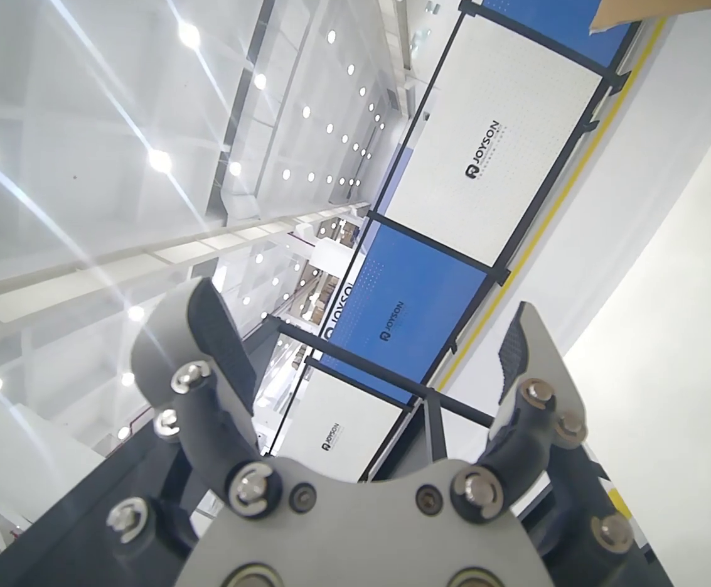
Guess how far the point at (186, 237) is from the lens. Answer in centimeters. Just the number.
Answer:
892.2
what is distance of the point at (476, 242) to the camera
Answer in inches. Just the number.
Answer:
87.3
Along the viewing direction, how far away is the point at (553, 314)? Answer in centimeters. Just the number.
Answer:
149.3
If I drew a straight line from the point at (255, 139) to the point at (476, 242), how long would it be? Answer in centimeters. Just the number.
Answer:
935.6
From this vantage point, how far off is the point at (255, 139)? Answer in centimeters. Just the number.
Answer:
934.7
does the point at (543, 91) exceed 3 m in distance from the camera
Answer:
no
